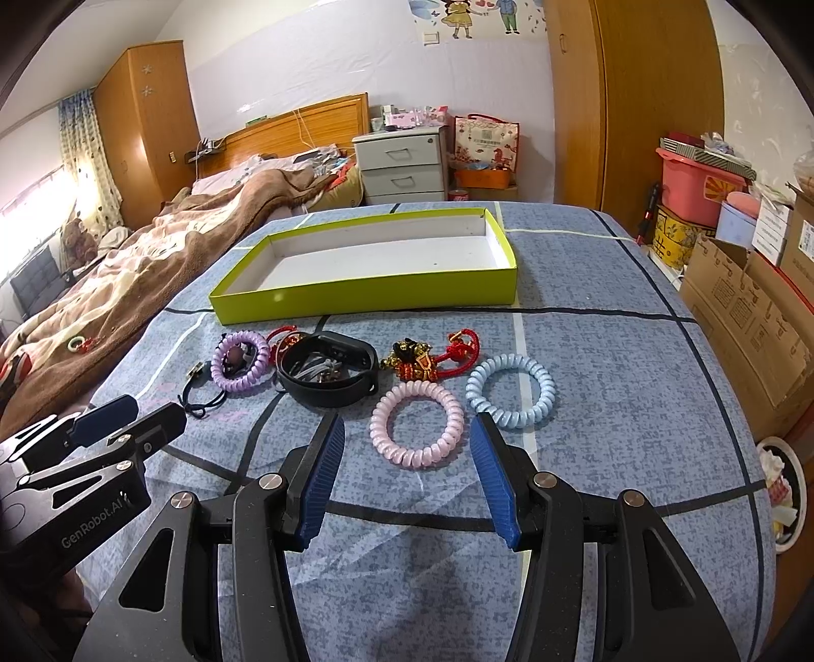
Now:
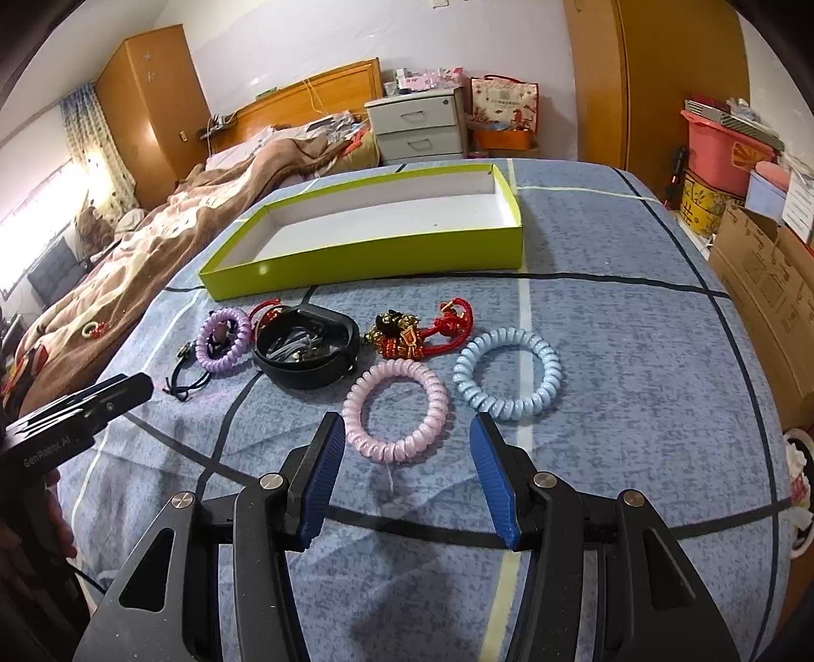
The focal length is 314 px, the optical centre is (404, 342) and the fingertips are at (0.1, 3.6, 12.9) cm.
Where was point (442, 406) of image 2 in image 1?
[460, 418]
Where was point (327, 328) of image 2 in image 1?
[348, 353]
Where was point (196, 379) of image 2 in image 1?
[211, 398]
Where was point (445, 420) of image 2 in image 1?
[463, 430]
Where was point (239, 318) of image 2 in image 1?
[258, 341]
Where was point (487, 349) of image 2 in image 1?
[492, 371]
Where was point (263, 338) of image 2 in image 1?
[286, 361]
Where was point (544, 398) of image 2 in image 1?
[543, 410]
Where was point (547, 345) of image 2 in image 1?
[541, 367]
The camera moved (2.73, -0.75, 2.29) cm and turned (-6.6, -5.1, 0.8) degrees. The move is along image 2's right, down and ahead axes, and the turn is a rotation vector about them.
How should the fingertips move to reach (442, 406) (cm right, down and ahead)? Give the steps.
Match in image 1: (460, 418)
Lens distortion: small
Corrected for the turn = (460, 418) rotated by (6.6, 5.1, -0.8) degrees = (489, 381)
Shift in x = 489 - 442 = 47 px
Pixels from centre = 489 - 404 = 85 px
Depth = (focal length · move right - pixels from centre · move ahead) / shift = (314 · 2.73 - 85 · 2.29) / 47 = (857.22 - 194.65) / 47 = 662.57 / 47 = 14.1 cm
Right of the camera = (x - centre x) · depth / focal length = (442 - 404) · 14.1 / 314 = 1.7 cm
Down from the camera = (y - centre y) · depth / focal length = (406 - 342) · 14.1 / 314 = 2.9 cm
From the fingertips = (right, down, depth) - fingertips = (1.7, 2.9, 14.1) - (0.1, 3.6, 12.9) = (1.6, -0.7, 1.2) cm
Would the fingertips close on that exact spot? maybe
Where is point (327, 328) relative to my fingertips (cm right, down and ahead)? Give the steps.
Match in image 1: (348, 353)
Lens distortion: small
Corrected for the turn = (348, 353) rotated by (6.6, 5.1, -0.8) degrees = (376, 317)
Shift in x = 376 - 327 = 49 px
Pixels from centre = 376 - 404 = -28 px
Depth = (focal length · move right - pixels from centre · move ahead) / shift = (314 · 2.73 - (-28) · 2.29) / 49 = (857.22 - (-64.12)) / 49 = 921.34 / 49 = 18.8 cm
Right of the camera = (x - centre x) · depth / focal length = (327 - 404) · 18.8 / 314 = -4.6 cm
Down from the camera = (y - centre y) · depth / focal length = (328 - 342) · 18.8 / 314 = -0.8 cm
From the fingertips = (right, down, depth) - fingertips = (-4.6, -0.8, 18.8) - (0.1, 3.6, 12.9) = (-4.7, -4.4, 5.9) cm
Would the fingertips close on that exact spot? no
